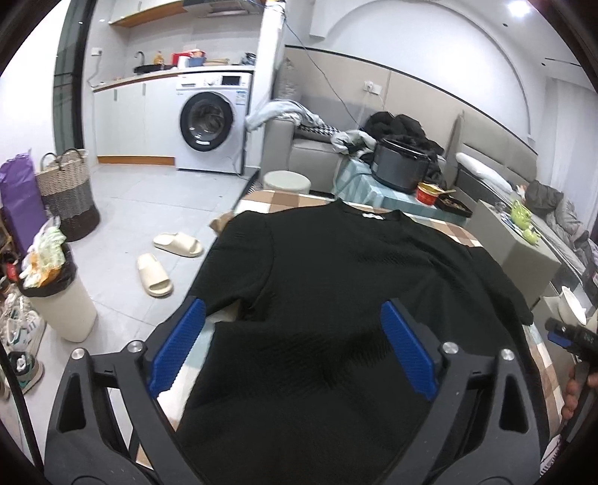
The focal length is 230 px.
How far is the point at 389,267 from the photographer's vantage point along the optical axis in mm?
402

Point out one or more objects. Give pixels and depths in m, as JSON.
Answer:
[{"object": "black T-shirt", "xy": [336, 269], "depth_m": 0.380}]

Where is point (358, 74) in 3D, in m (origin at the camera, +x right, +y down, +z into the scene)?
(0.817, -2.033, 2.286)

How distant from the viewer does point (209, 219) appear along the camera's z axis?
1461 millimetres

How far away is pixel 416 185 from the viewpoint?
3.789 ft

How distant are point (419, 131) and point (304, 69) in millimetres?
1538

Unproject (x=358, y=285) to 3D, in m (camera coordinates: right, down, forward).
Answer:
(0.105, 0.078, 0.354)

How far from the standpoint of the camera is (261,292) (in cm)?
31.0

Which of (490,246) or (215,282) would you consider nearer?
(215,282)

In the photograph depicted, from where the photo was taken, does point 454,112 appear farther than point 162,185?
Yes

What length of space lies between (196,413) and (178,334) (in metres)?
0.164

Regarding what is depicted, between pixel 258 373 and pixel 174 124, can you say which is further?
pixel 174 124

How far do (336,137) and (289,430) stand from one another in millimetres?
1845

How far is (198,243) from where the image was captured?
1.185 m

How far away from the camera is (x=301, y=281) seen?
344 millimetres

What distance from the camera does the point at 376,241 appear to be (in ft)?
1.547

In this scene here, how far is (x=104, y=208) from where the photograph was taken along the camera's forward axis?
1370mm

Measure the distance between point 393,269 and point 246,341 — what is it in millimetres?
303
